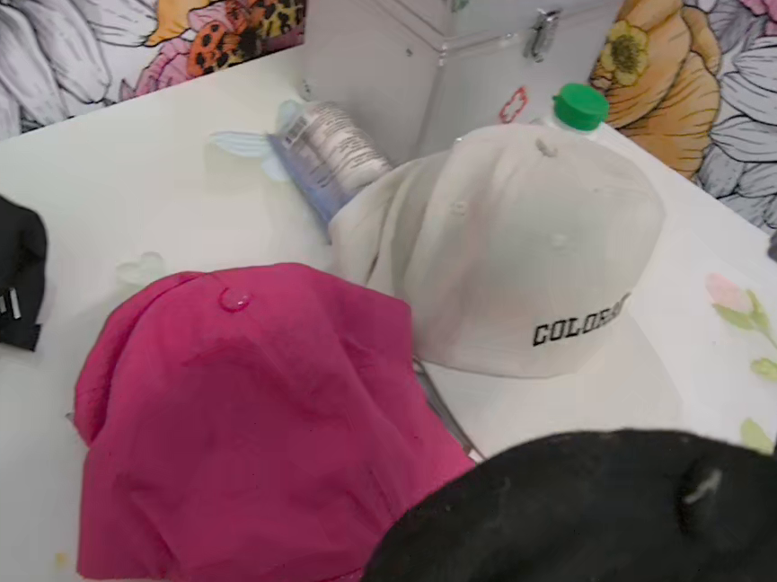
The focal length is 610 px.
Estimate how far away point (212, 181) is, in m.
0.500
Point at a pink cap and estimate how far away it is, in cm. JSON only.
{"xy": [262, 434], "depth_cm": 31.2}
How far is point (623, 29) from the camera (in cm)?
68.1
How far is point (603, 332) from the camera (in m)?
0.398
